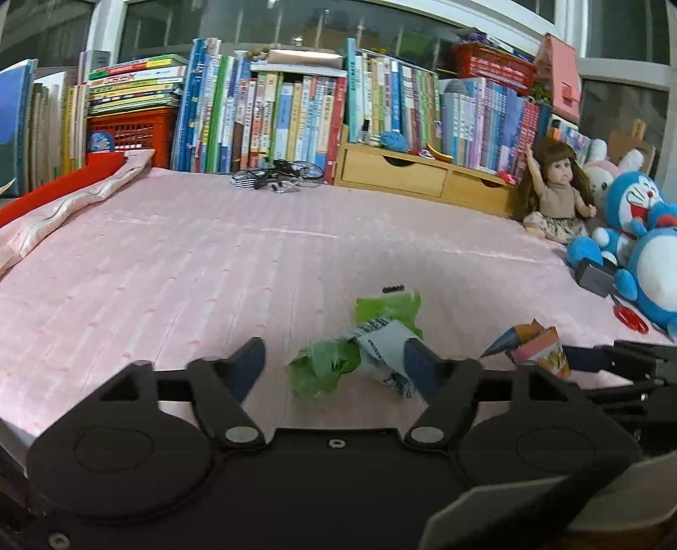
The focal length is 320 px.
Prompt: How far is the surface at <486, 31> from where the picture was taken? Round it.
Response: 25 in

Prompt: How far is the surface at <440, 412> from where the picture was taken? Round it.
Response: 3 in

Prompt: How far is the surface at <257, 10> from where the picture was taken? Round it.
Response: 27 in

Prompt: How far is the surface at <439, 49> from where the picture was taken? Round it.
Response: 30 in

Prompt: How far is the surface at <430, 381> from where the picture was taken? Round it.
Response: 4 in

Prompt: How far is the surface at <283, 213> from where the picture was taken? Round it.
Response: 17 in

